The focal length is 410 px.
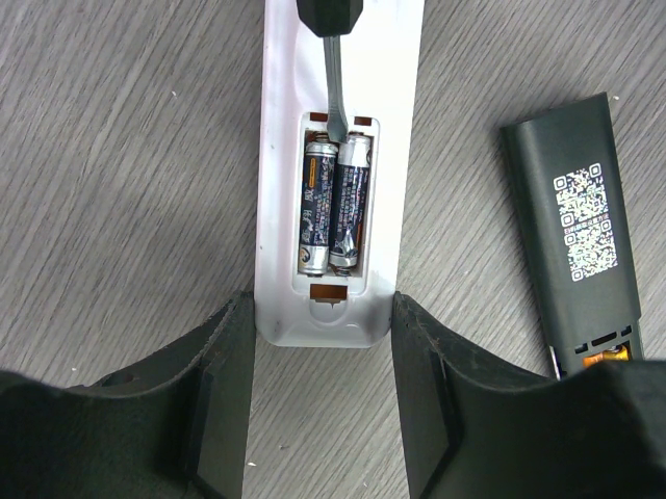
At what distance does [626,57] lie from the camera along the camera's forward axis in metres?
0.152

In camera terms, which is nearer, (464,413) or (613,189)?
(464,413)

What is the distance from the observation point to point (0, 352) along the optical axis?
144 mm

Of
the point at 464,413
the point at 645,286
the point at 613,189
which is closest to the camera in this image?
the point at 464,413

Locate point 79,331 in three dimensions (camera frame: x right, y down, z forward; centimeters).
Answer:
(-9.2, 2.9, 14.6)

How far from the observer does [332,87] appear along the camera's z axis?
4.47 inches

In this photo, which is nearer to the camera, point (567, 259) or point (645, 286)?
point (567, 259)

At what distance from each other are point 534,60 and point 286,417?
15.6 centimetres

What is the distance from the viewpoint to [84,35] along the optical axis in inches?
5.05

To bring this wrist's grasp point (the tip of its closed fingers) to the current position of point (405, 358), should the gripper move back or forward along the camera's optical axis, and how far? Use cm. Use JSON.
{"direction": "back", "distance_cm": 3.2}

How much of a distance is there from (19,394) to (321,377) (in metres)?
0.135

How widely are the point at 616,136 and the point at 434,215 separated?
0.079 m

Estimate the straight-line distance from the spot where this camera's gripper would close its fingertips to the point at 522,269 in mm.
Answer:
82

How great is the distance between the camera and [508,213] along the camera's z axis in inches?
6.25

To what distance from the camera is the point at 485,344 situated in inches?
6.67

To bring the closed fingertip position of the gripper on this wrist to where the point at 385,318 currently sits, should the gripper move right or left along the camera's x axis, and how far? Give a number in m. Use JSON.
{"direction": "right", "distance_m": 0.021}

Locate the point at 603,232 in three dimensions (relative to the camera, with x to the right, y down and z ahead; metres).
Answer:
(0.099, -0.007, 0.149)

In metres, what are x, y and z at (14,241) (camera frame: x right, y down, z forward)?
(-0.109, -0.003, 0.138)

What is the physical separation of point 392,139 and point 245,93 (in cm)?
5.3

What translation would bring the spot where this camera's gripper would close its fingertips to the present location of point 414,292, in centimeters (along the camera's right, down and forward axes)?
(3.5, -0.2, 1.1)

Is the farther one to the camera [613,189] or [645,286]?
[645,286]

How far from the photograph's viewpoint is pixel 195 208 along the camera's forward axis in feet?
0.470

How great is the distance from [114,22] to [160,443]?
5.63 inches

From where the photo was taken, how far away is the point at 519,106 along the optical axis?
0.495ft

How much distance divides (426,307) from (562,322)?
0.053 metres

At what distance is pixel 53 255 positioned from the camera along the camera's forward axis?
0.140 metres

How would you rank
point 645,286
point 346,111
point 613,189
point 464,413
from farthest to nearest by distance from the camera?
1. point 645,286
2. point 613,189
3. point 346,111
4. point 464,413
